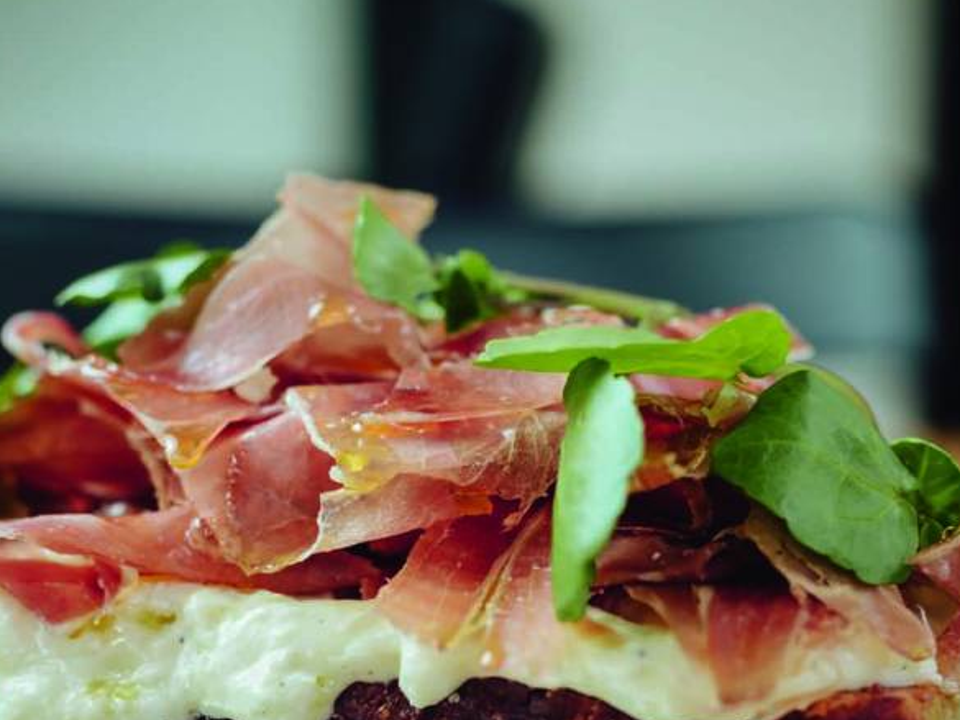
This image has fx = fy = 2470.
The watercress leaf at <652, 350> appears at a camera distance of 0.277 meters.
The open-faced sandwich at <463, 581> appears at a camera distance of 0.292 meters.
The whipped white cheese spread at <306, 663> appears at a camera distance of 0.295 meters.
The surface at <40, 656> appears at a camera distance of 0.313 meters.
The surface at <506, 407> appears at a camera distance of 0.298 meters.
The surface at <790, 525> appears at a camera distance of 0.279 meters.
